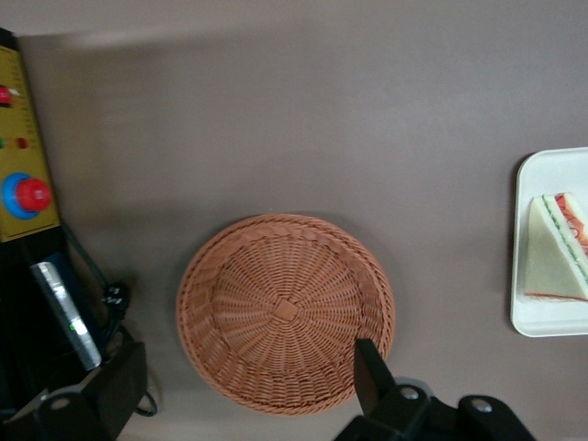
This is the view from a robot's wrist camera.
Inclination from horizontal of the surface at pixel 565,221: 38°
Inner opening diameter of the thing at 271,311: 11 in
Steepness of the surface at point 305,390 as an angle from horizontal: 55°
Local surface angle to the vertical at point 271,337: 88°
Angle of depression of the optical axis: 78°
